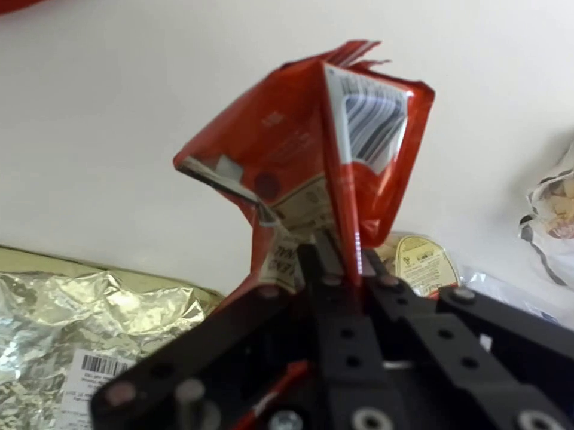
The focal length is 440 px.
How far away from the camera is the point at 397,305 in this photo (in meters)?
0.121

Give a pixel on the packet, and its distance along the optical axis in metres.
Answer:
(310, 156), 0.147 metres

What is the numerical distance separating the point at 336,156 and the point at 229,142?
42mm

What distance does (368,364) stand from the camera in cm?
9.0

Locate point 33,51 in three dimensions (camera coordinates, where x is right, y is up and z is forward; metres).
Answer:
(-0.158, 0.102, 0.262)

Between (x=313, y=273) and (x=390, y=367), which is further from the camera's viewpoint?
(x=313, y=273)

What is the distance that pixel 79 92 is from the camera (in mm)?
288

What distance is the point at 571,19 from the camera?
0.318 m

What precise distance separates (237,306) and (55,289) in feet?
1.115

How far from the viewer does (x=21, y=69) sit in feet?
0.881

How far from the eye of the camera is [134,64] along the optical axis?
0.281 metres

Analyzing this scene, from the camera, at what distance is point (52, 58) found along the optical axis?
267 mm

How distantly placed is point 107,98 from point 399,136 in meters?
0.225

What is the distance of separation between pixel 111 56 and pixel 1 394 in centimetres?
30.6

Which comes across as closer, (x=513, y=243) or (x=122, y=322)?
(x=122, y=322)

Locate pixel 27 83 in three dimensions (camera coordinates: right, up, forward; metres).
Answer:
(-0.170, 0.087, 0.276)

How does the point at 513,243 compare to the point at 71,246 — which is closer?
the point at 71,246

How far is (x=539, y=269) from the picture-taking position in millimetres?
541
